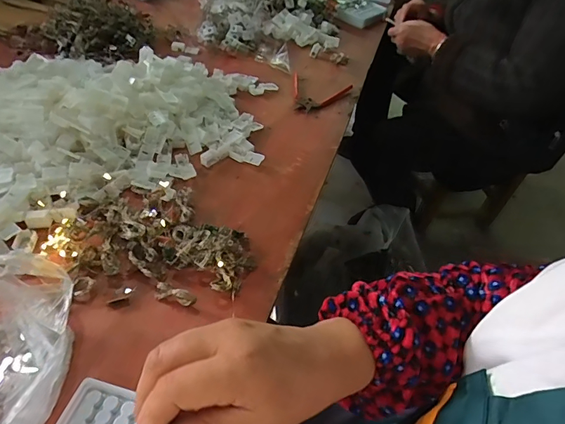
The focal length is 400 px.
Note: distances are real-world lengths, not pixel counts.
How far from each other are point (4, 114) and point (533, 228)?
1715 mm

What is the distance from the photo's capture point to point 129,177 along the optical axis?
0.53 m

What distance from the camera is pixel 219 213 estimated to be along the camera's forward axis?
52.2cm

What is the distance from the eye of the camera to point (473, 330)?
31.2 centimetres

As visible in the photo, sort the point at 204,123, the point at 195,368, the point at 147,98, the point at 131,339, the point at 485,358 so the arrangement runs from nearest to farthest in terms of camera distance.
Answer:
the point at 195,368
the point at 485,358
the point at 131,339
the point at 147,98
the point at 204,123

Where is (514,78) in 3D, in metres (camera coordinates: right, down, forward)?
(0.462, -0.265, 0.814)

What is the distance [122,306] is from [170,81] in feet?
1.30

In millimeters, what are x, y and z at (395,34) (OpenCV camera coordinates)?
(265, -416, 952)

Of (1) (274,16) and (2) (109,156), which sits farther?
(1) (274,16)

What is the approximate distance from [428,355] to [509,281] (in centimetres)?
9.2

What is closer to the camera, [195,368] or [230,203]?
[195,368]

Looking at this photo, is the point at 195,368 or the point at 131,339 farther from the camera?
the point at 131,339

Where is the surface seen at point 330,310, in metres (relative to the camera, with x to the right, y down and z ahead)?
(0.038, 0.079, 0.326)

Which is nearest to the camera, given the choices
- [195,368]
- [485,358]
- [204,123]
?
[195,368]

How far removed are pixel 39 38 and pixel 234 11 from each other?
376mm

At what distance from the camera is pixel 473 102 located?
2.845 feet

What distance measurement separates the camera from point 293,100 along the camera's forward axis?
732 mm

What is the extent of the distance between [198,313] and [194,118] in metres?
0.31

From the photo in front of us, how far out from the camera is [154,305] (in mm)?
415

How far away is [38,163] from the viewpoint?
1.621ft

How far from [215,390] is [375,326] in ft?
0.42

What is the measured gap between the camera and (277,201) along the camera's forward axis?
1.776 ft
